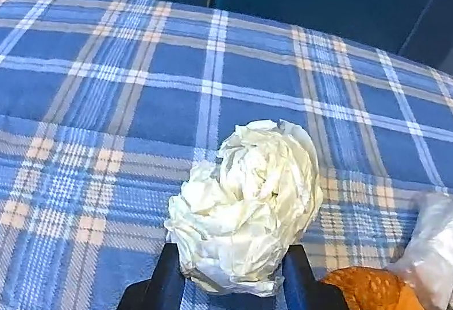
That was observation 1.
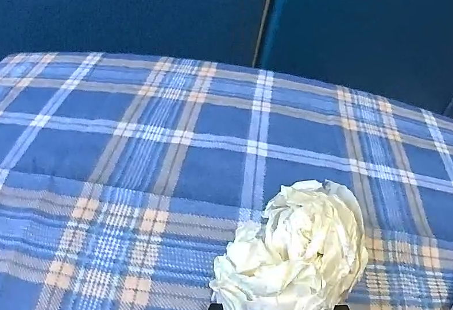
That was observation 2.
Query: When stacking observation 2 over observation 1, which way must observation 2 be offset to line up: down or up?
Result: up
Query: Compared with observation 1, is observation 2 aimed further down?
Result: no
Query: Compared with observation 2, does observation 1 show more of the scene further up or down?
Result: down
